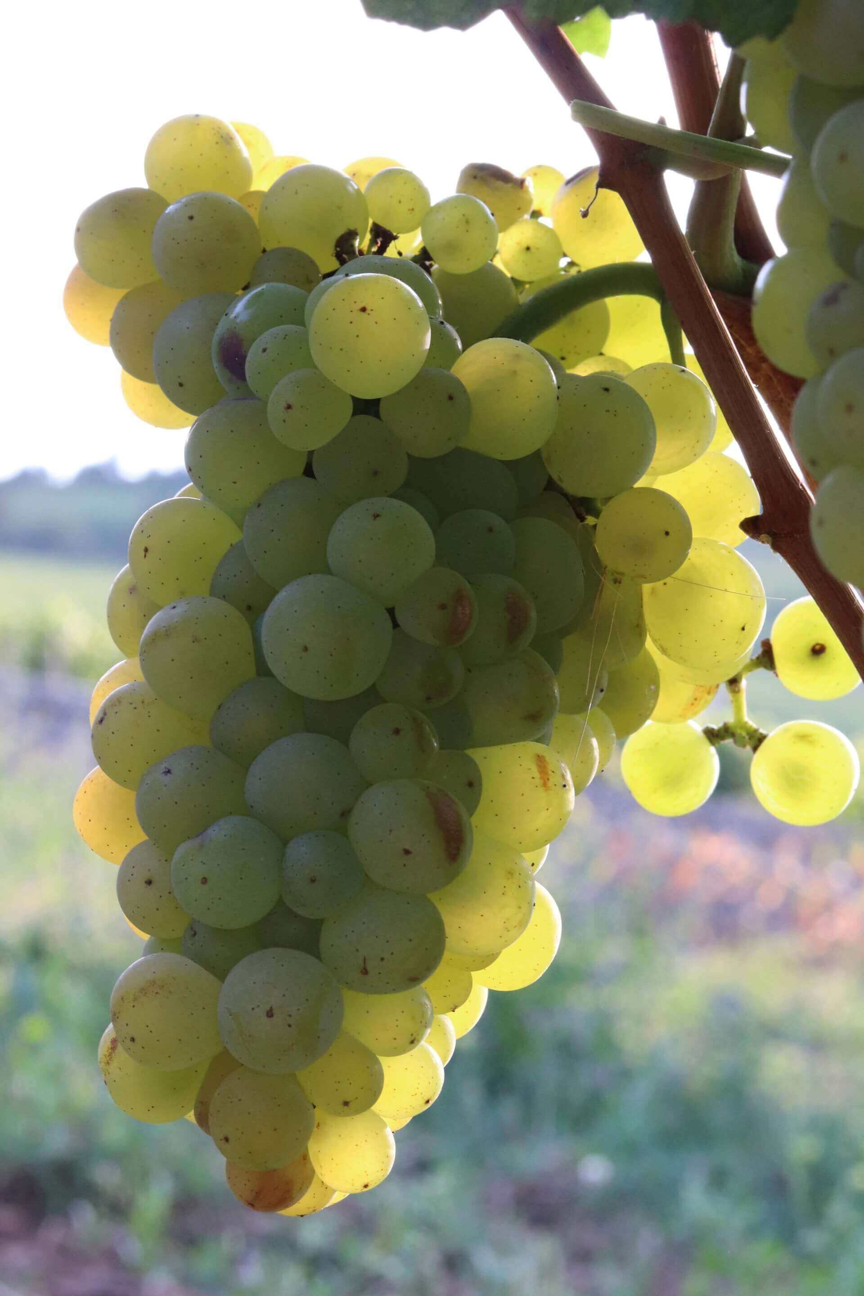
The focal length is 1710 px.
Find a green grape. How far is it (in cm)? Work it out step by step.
Pixel: (706, 607)
Endpoints: (667, 656), (745, 559)
Span in the image = sqrt((745 - 667)**2 + (656 - 559)**2) = 124 px
Actual span ~ 1.5 cm
Depth = focal length * actual span / span in the image = 1710 * 1.5 / 124 = 20.7 cm
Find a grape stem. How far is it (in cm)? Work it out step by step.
Pixel: (590, 293)
Endpoints: (495, 329), (666, 296)
Span in the image = sqrt((666 - 495)**2 + (329 - 296)**2) = 174 px
Actual span ~ 2.0 cm
Depth = focal length * actual span / span in the image = 1710 * 2.0 / 174 = 19.7 cm
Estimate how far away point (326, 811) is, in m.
0.188
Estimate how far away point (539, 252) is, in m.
0.219
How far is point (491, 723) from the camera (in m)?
0.194
